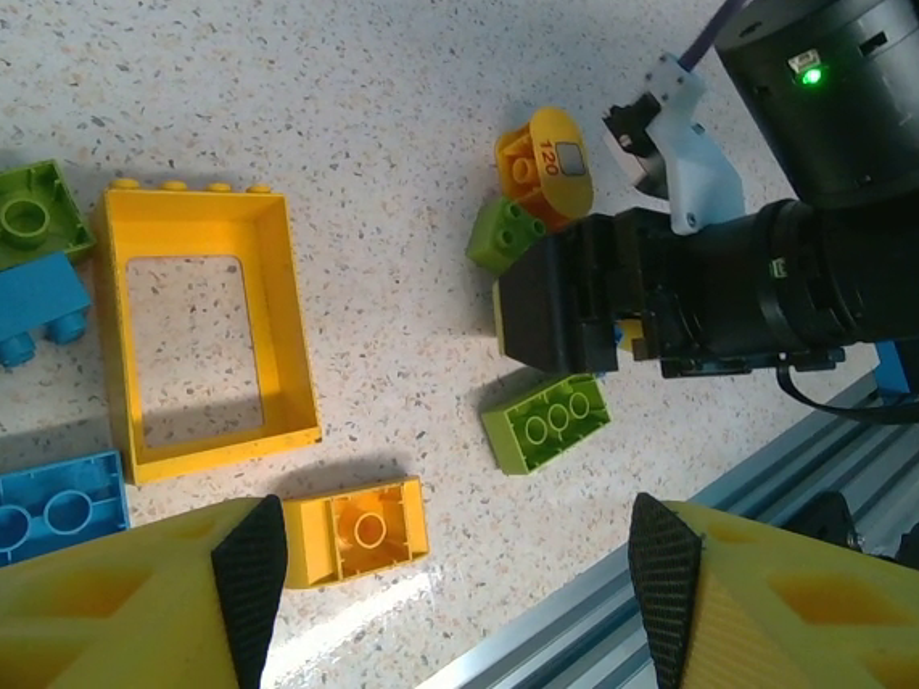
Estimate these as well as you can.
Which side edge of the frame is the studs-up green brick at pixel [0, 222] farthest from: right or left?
right
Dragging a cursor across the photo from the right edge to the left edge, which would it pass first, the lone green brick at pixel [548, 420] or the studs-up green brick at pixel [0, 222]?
the lone green brick
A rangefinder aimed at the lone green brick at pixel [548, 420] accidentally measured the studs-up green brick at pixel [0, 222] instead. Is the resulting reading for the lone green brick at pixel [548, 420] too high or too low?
too low
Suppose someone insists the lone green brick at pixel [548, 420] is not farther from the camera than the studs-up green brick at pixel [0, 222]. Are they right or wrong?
wrong
